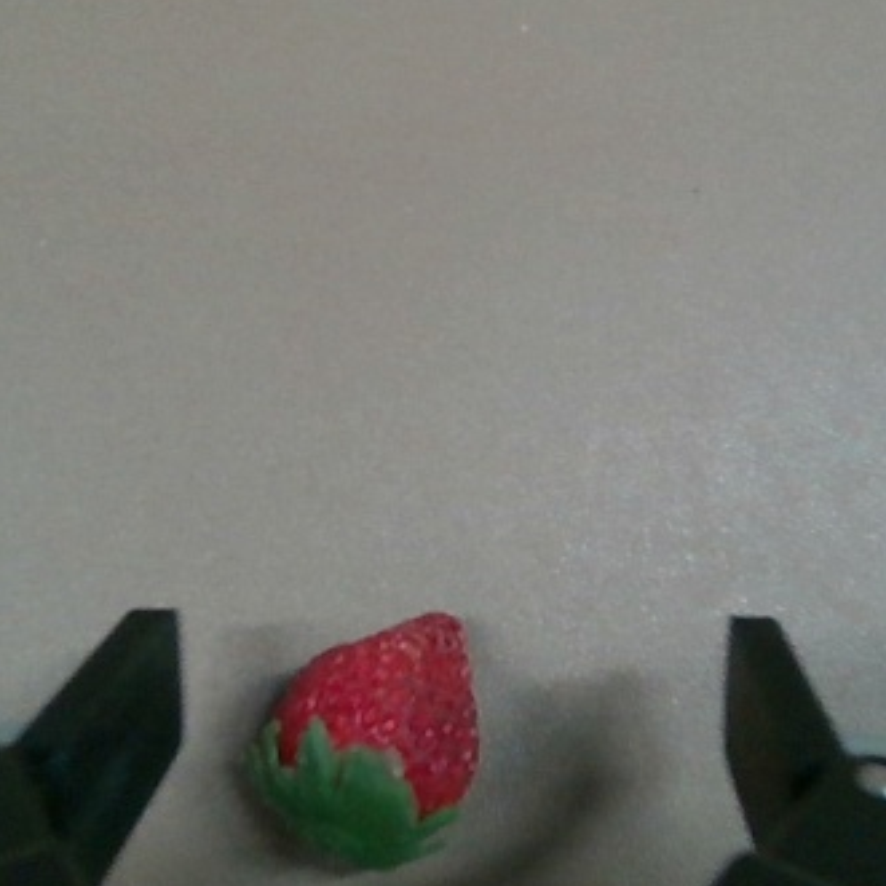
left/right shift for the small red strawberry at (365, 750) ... 0.4 inches left
